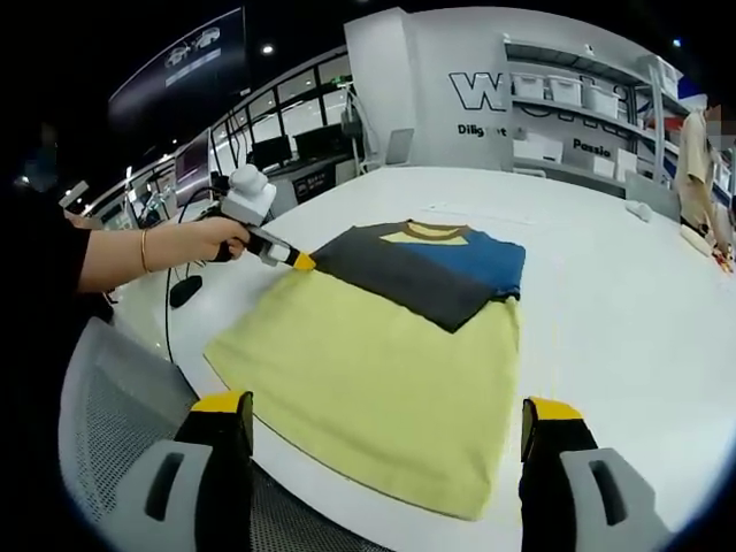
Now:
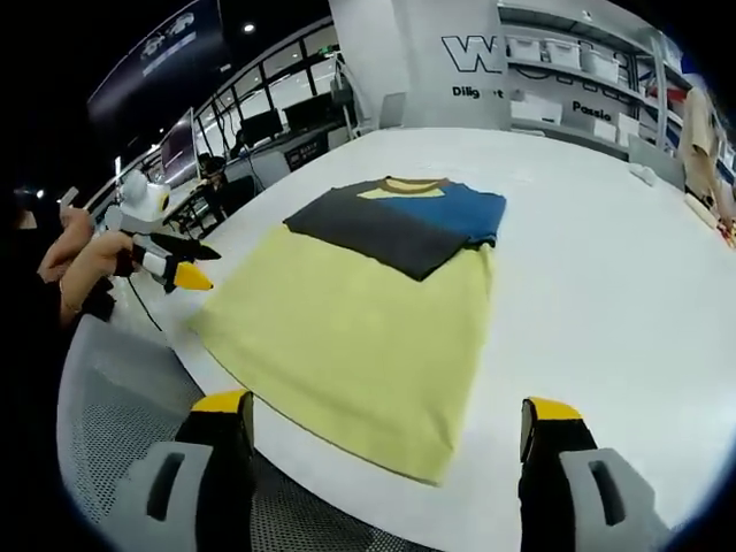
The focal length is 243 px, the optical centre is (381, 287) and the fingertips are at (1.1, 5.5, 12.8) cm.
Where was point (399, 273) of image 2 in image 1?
[430, 323]
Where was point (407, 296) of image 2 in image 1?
[439, 346]
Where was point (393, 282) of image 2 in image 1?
[424, 331]
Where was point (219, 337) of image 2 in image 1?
[234, 369]
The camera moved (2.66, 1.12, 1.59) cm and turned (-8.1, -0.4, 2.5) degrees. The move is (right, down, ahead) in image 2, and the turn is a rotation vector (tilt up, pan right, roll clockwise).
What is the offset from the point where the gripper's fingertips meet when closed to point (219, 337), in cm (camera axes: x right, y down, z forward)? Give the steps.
Same point in image 1: (234, 369)
Lens distortion: too large to triangulate
Depth ~ 26.3 cm
Right of the camera ~ -21.4 cm
Down from the camera ~ 6.5 cm
Offset = (right, down, depth) - fingertips = (-21.4, 6.5, 26.3) - (1.1, 5.5, 12.8) = (-22.5, 1.0, 13.5) cm
Would the fingertips close on that exact spot? no
